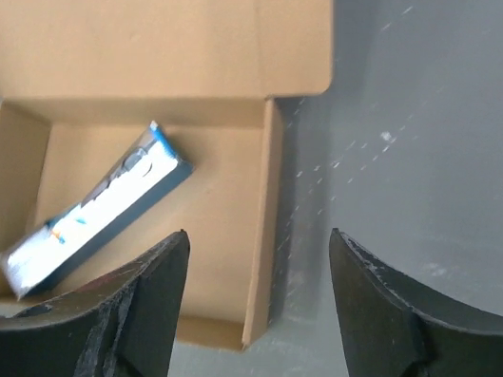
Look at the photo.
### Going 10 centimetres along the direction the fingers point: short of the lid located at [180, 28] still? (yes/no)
yes

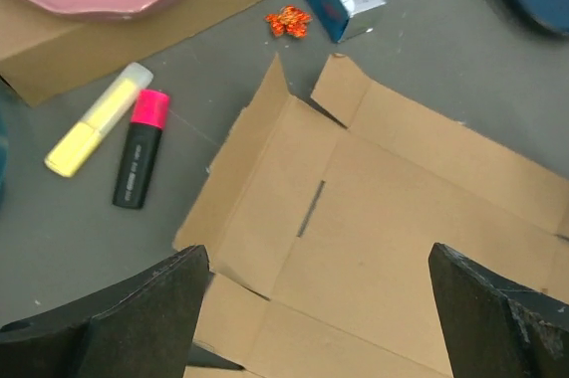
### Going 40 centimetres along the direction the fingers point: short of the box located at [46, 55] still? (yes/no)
no

